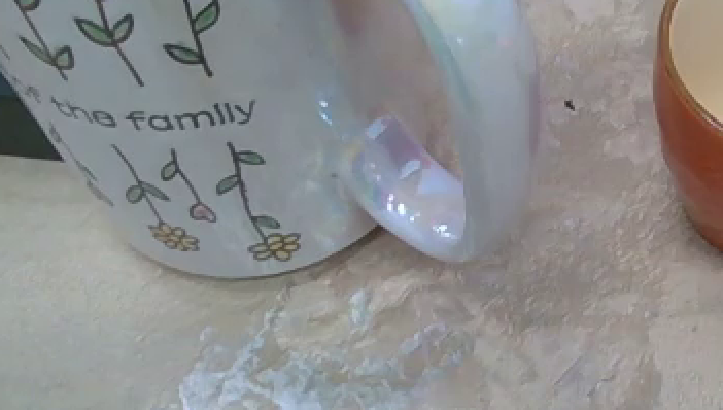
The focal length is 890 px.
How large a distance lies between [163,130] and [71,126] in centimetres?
2.1

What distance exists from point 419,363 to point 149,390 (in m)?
0.062

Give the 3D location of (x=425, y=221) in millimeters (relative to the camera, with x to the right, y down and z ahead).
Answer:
(14, 4, 187)

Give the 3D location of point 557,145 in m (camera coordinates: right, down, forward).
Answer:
(0.053, -0.016, 0.234)

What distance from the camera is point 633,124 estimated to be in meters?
0.234

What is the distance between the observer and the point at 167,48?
0.515 feet

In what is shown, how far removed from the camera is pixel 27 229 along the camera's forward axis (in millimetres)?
242

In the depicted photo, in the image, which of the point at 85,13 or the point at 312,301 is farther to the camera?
the point at 312,301

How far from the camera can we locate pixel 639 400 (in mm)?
188

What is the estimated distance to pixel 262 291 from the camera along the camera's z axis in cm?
22.0

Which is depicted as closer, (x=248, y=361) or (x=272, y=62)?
(x=272, y=62)

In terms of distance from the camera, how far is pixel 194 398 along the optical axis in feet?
0.675

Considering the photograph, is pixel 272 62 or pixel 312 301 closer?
pixel 272 62

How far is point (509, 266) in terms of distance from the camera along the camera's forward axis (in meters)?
0.214

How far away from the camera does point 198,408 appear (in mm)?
204

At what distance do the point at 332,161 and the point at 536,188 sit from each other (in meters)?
0.064

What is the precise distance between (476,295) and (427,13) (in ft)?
0.317

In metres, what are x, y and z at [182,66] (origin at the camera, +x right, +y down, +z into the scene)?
(-0.030, -0.023, 0.161)

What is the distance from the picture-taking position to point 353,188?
19.4cm

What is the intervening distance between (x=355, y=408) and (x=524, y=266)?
5.3cm

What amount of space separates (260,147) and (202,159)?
1.1cm
